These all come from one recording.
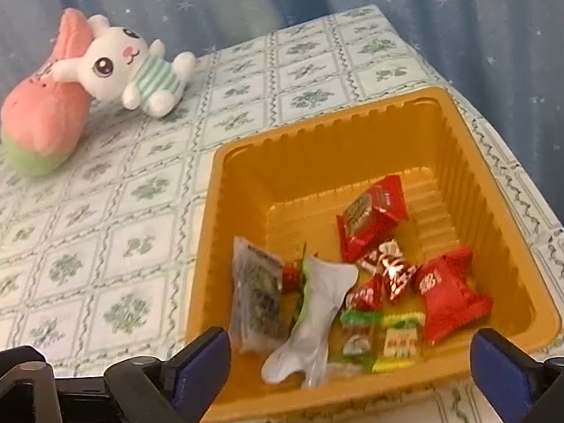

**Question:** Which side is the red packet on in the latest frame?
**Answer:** right

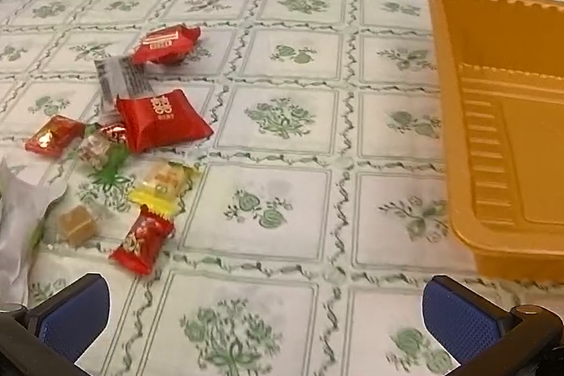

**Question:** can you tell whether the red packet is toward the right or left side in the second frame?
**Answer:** left

